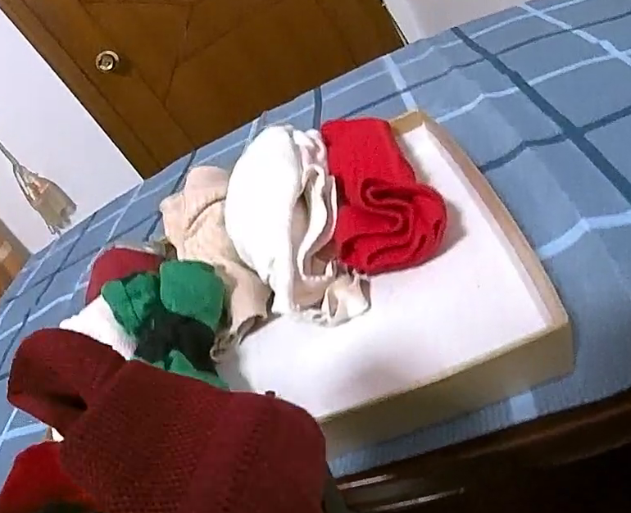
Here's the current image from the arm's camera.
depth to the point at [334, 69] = 148.7 cm.
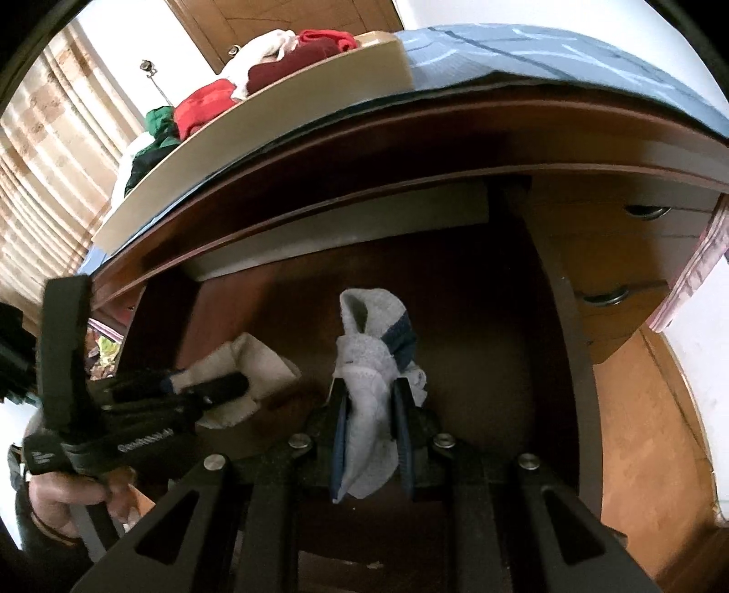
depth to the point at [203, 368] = 16.4 cm.
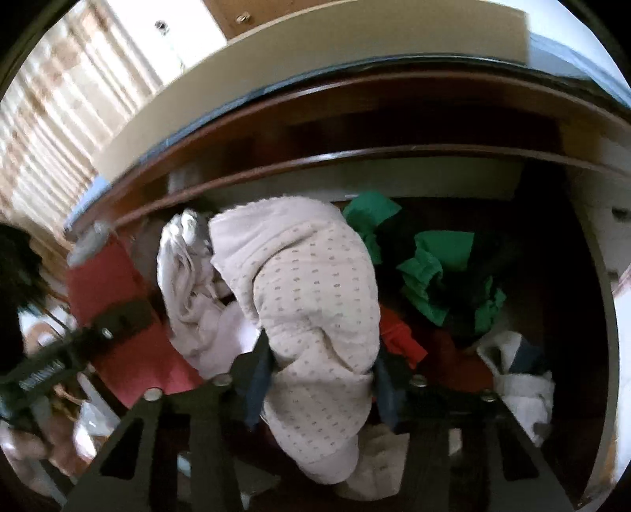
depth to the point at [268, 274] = 9.3 cm.
